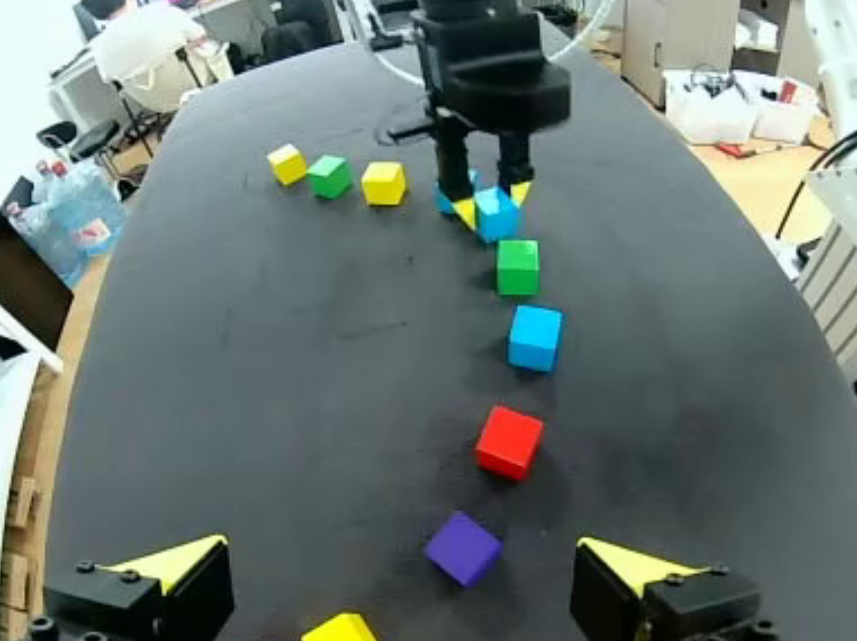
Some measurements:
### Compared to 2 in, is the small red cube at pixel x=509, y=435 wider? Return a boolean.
false

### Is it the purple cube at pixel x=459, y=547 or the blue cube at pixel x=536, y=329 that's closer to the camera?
The purple cube, by the look of it.

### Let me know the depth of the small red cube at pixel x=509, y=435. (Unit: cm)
26.4 cm.

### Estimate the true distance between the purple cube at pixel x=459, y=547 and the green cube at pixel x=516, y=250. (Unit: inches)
~8.4 in

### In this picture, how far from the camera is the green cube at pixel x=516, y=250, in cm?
Its depth is about 33.3 cm.

